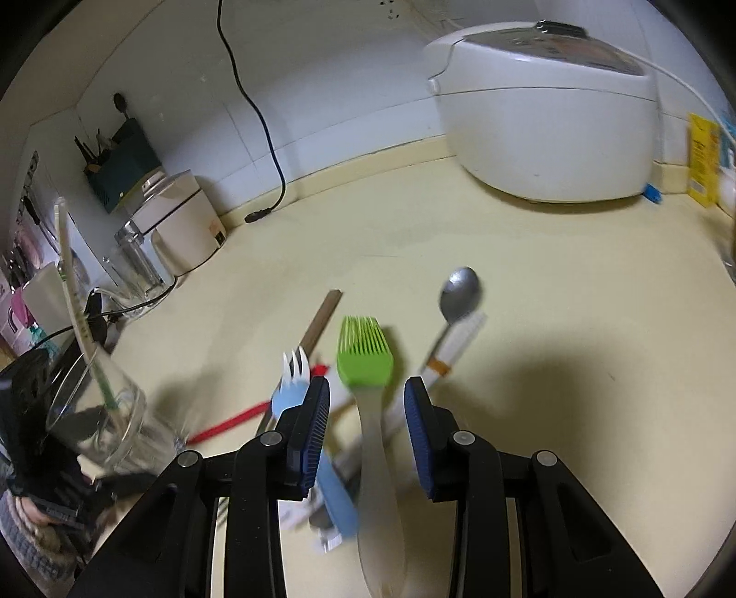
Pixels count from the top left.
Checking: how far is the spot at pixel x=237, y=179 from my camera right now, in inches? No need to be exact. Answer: 21
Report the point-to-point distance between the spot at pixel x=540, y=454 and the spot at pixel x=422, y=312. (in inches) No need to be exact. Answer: 6
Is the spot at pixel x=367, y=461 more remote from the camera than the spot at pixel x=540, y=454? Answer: yes
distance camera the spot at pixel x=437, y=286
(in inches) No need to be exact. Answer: 9
